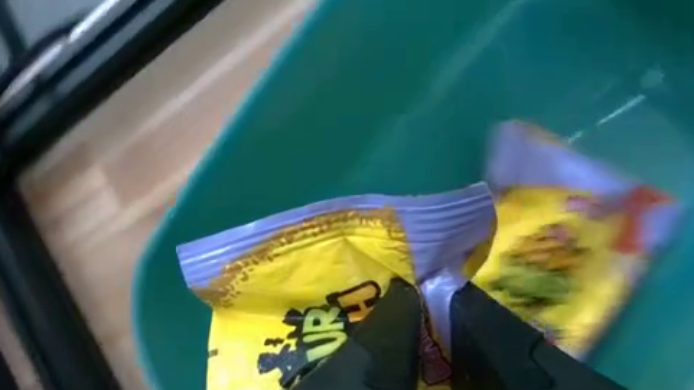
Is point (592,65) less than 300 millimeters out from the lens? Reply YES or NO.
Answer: YES.
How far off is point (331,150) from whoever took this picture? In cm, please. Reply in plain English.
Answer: From the viewpoint of this photo, point (331,150) is 17.4 centimeters away.
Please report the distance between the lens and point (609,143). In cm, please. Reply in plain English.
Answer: Along the camera's viewing axis, point (609,143) is 16.9 centimeters out.
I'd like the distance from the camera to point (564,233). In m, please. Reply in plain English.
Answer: The z-distance from the camera to point (564,233) is 0.154 meters.
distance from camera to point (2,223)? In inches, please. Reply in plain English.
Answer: Point (2,223) lies at roughly 9.4 inches from the camera.
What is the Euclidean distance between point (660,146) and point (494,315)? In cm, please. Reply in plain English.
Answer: Point (660,146) and point (494,315) are 12.8 centimeters apart.
